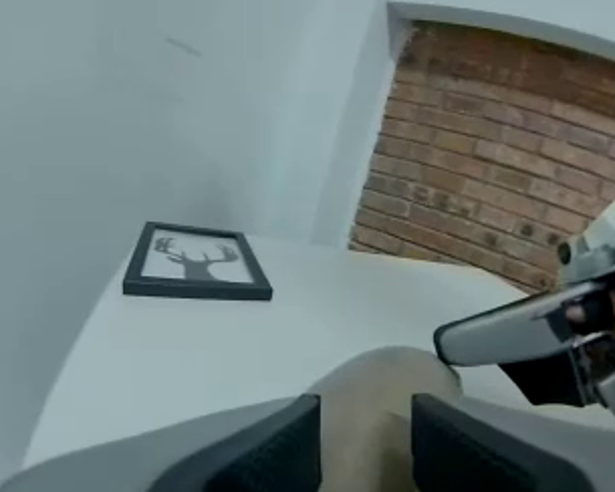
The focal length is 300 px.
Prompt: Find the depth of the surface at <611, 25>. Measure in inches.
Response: 15.7in.

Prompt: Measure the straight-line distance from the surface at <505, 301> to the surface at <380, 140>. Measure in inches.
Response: Best guess: 23.6in.

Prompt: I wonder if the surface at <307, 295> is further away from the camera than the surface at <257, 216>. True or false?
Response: false

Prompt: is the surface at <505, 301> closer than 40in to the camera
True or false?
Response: true

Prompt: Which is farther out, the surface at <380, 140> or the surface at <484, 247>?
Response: The surface at <380, 140>.

